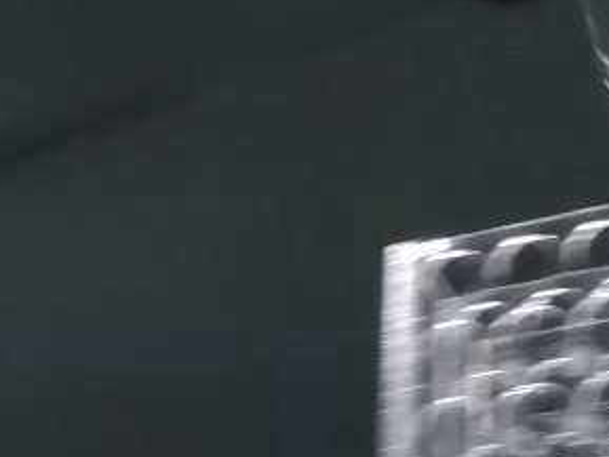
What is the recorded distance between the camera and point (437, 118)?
1.689 ft

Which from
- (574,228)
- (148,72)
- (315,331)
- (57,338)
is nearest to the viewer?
(574,228)

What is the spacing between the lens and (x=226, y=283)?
0.518m

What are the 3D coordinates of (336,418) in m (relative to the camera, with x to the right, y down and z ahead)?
(0.011, 0.068, 0.464)

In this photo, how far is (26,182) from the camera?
0.600m

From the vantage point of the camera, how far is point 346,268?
0.496 metres

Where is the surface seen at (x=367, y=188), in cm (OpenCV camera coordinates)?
(2.5, -1.6, 51.1)

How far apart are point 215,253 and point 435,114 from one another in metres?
0.106

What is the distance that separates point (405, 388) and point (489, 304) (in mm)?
80

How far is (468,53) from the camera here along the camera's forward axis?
20.68 inches

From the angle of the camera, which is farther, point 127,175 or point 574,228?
point 127,175

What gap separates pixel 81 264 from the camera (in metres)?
0.558

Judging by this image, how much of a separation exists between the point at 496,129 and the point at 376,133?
0.052 metres

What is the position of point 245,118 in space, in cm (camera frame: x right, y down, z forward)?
(-2.6, -4.8, 56.2)

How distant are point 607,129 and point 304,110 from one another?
13.6 cm

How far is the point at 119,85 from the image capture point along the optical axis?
609mm

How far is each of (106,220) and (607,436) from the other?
0.817 feet

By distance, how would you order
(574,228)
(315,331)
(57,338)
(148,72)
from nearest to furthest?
(574,228), (315,331), (57,338), (148,72)

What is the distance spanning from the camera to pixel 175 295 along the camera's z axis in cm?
52.6

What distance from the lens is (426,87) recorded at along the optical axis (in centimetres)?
52.6

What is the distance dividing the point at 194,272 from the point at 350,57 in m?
0.115

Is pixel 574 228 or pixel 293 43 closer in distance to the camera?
pixel 574 228

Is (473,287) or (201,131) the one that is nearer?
(473,287)
